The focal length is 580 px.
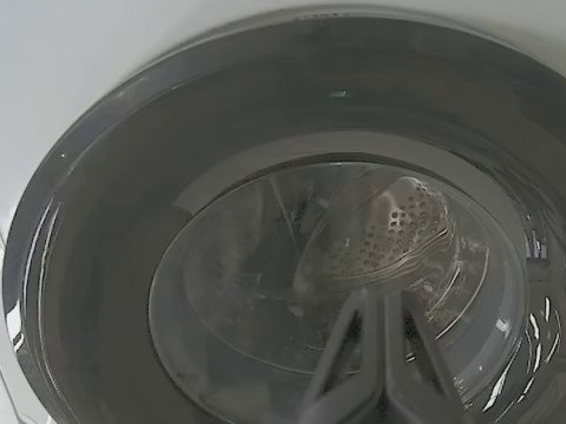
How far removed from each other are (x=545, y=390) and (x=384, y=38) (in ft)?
1.069

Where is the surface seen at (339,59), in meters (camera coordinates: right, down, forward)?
(0.031, -0.083, 0.324)

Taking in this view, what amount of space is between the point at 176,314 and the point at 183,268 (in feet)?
0.143

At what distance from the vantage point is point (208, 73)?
0.329m

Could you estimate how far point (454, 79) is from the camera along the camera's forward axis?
12.86 inches

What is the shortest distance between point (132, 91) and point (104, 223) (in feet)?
0.320

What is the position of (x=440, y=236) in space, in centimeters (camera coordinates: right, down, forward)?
(12.8, 2.0, 46.8)

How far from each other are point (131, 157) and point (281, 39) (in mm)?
119

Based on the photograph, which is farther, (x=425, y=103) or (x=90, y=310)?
(x=90, y=310)

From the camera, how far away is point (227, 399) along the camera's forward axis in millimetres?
518

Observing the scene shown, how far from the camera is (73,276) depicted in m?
0.412

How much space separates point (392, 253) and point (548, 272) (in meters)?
0.126

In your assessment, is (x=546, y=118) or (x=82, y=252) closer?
(x=546, y=118)

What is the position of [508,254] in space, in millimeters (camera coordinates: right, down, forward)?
(175, 33, 437)

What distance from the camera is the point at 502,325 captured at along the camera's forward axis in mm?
485

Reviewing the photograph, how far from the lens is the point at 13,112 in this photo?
0.397m

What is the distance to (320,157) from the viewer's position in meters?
0.379

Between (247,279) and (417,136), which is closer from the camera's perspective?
(417,136)

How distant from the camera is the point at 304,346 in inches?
20.48

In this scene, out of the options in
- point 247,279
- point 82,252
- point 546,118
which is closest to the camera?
point 546,118

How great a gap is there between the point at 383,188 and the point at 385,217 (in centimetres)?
3.1

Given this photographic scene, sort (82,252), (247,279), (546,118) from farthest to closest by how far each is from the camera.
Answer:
(247,279) → (82,252) → (546,118)

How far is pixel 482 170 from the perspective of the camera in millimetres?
373
